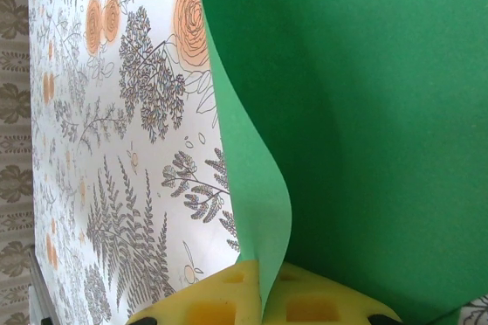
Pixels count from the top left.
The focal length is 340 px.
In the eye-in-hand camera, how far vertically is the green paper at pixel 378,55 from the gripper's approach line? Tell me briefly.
6.0 centimeters up.
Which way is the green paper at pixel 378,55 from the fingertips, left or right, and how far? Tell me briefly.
Approximately 2.3 centimeters right.
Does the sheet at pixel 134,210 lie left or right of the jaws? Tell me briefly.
Left, as far as I can tell.
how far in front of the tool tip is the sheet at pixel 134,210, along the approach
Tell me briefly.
Roughly 8.7 centimeters.
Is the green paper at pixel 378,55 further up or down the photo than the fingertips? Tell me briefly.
In the photo, the green paper at pixel 378,55 appears further up.
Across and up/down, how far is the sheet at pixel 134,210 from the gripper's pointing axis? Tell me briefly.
Move 6.9 centimeters left and 4.0 centimeters down.
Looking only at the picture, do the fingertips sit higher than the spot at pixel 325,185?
No.
